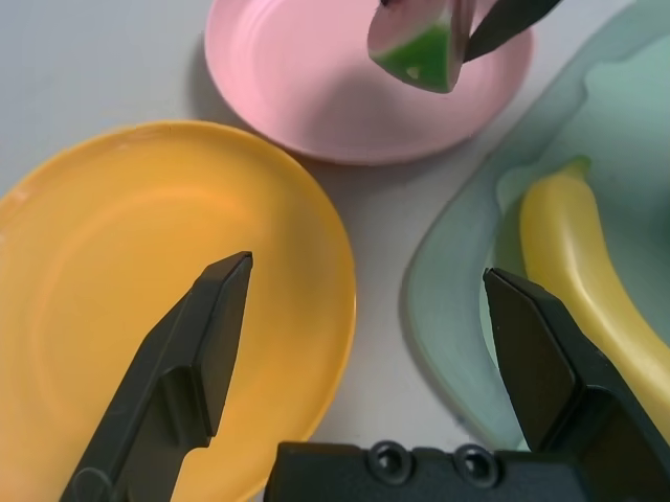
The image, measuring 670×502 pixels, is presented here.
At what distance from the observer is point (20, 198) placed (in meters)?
0.220

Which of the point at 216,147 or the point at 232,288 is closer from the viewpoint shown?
the point at 232,288

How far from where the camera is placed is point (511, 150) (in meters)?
0.234

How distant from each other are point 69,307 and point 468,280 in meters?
0.204

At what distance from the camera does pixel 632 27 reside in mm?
256

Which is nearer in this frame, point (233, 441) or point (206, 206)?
point (233, 441)

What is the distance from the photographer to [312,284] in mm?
207

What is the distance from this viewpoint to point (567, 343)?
0.281 ft

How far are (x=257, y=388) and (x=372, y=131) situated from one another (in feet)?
0.498

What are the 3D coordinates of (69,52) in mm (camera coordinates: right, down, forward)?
(-177, -136, 278)

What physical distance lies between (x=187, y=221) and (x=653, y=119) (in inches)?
10.57

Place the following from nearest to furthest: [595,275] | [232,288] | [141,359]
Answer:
1. [141,359]
2. [232,288]
3. [595,275]

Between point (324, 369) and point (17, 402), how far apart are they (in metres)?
0.142

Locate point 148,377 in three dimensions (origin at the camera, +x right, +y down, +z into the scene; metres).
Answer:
(-0.033, 0.022, 0.075)

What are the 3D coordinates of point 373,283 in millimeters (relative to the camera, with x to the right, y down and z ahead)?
(20, 15, 214)

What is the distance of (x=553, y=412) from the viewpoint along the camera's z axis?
0.086 m

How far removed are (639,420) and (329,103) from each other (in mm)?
221

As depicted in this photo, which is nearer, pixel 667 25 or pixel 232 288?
pixel 232 288

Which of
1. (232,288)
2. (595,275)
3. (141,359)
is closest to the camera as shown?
(141,359)

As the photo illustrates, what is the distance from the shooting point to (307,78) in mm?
255

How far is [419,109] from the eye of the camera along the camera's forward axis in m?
0.242

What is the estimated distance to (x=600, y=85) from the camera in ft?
0.802

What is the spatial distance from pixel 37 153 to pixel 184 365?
0.245 m
